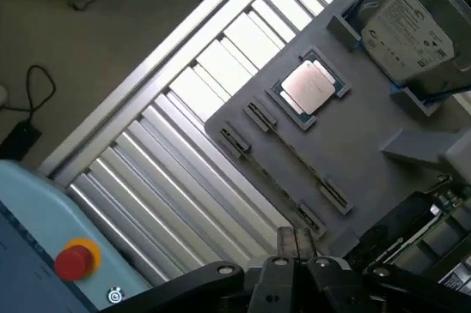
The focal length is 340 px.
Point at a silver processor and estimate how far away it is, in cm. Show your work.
Position in the image: (310, 87)
Endpoints: (290, 105), (326, 69)
Apparent size = √((326 - 290)² + (105 - 69)²) = 51 px
Real size ≈ 4.9 cm
Depth = focal length × real size / apparent size = 340 × 4.9 / 51 = 32.7 cm
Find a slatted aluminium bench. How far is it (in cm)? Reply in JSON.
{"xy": [206, 75], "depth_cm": 35.6}
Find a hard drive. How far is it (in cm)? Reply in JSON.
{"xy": [437, 29], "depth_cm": 22.1}
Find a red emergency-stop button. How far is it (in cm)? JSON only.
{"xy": [75, 260], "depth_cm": 30.1}
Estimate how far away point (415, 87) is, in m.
0.31
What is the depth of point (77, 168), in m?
0.36
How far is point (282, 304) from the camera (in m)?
0.08
